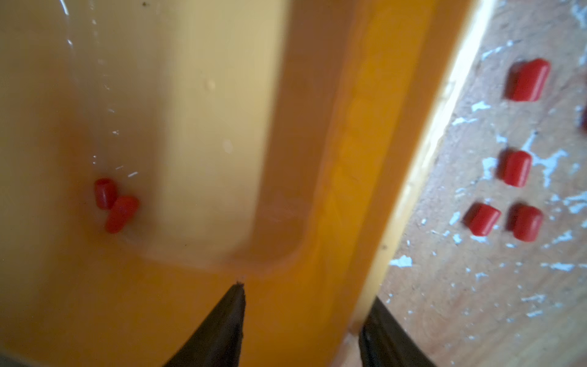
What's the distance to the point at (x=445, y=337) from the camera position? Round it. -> 0.17 m
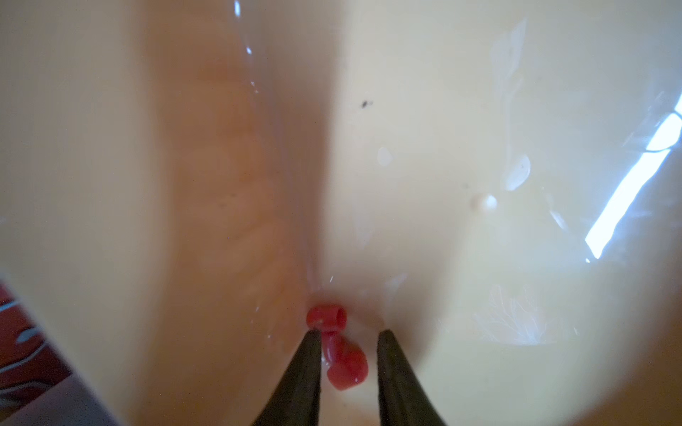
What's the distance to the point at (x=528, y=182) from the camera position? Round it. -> 0.06 m
